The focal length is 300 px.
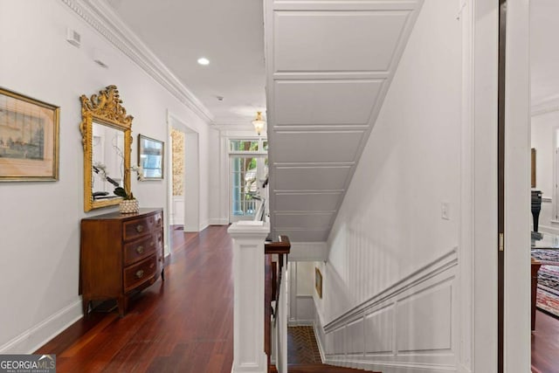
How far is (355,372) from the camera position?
2.70 metres

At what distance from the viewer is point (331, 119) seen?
2924 millimetres

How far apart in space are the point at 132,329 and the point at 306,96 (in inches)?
96.5

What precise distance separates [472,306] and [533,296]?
1.64 metres

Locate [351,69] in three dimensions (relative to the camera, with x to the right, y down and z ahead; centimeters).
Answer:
(60, -98, 253)

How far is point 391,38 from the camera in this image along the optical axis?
7.56 ft

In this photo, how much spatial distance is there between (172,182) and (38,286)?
647 centimetres

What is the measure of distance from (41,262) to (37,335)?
0.50m

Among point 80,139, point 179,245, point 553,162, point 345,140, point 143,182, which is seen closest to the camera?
point 80,139

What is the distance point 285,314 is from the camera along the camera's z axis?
2.07 m

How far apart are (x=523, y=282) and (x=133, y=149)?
12.7 ft

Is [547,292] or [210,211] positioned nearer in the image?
[547,292]

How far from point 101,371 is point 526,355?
238 centimetres

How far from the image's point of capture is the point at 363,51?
7.84 ft

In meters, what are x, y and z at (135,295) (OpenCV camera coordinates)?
(-1.50, 1.14, 3.16)

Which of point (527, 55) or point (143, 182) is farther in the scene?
point (143, 182)

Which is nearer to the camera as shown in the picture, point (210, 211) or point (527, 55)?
point (527, 55)

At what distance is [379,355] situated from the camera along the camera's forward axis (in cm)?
288

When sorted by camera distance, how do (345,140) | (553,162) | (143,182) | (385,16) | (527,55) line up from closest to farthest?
1. (527,55)
2. (385,16)
3. (345,140)
4. (143,182)
5. (553,162)

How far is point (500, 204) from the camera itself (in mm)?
1495

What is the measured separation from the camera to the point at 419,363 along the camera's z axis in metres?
2.06

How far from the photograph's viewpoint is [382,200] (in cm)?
281

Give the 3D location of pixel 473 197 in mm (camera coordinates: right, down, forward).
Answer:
(968, 57, 1507)
